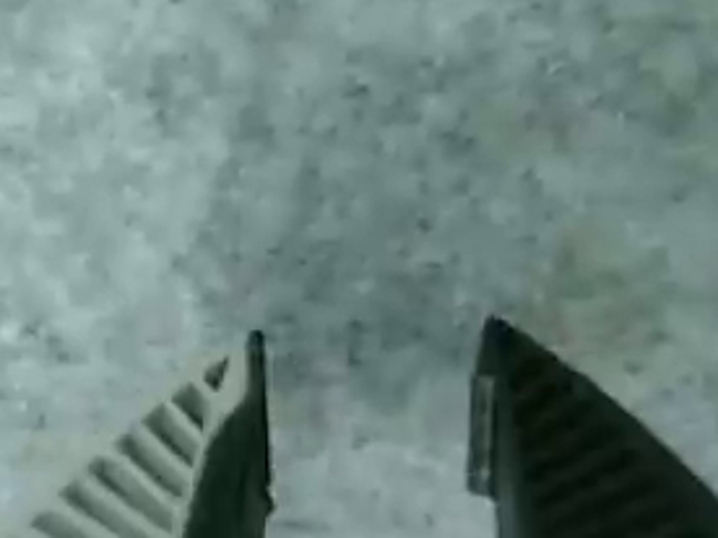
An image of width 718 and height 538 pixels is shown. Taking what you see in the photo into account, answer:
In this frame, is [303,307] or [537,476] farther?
[303,307]

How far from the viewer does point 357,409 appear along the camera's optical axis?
133 millimetres

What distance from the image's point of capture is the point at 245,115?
118 mm

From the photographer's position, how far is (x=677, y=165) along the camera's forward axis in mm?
122

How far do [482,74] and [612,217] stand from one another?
0.070ft

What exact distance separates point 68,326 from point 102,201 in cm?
1.5

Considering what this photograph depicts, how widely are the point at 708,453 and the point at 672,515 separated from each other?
0.041 metres

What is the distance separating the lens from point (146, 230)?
0.403ft

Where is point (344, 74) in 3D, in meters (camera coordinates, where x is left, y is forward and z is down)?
(0.001, 0.117, -0.020)

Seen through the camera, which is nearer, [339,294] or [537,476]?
[537,476]

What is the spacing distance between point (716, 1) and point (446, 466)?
0.195ft

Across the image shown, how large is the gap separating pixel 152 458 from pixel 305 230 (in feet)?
0.099

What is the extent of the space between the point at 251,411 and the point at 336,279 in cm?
1.8

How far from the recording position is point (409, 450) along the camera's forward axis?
13.5 cm

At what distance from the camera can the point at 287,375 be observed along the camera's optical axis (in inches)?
5.14

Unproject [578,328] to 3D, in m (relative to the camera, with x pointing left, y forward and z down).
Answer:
(-0.024, 0.129, 0.007)

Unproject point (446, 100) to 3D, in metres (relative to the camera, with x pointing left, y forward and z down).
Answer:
(-0.009, 0.118, -0.017)

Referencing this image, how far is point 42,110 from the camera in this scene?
0.116 metres

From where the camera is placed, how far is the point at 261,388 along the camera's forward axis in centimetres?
12.0

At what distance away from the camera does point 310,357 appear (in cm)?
13.0
